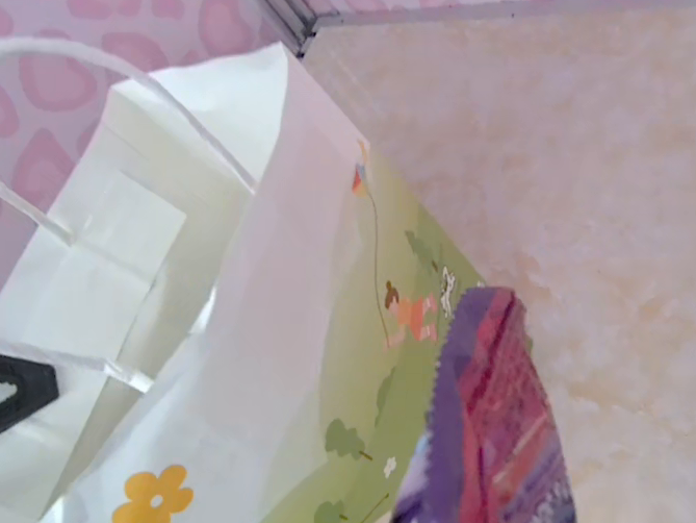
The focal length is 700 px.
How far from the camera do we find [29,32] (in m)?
0.71

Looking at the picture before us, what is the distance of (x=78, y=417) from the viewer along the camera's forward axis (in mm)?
344

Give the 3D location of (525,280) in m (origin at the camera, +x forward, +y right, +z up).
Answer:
(0.482, 0.129, -0.014)

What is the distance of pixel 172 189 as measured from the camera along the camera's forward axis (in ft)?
1.20

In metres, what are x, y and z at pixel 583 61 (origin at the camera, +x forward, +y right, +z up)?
(0.549, 0.193, 0.150)

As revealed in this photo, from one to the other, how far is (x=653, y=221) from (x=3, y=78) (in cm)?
59.1

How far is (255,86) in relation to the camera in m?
0.30

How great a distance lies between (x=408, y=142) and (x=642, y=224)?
242 millimetres

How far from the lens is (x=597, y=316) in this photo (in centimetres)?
43.6

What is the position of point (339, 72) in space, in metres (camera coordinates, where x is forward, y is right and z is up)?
(0.750, -0.003, 0.185)

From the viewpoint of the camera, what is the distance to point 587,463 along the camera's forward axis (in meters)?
0.40

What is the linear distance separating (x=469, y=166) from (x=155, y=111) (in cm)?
29.2

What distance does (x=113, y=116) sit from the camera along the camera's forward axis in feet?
1.14

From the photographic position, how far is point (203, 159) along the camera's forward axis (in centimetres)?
36.1

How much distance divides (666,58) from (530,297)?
7.91 inches

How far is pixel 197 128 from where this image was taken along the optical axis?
32.1 centimetres
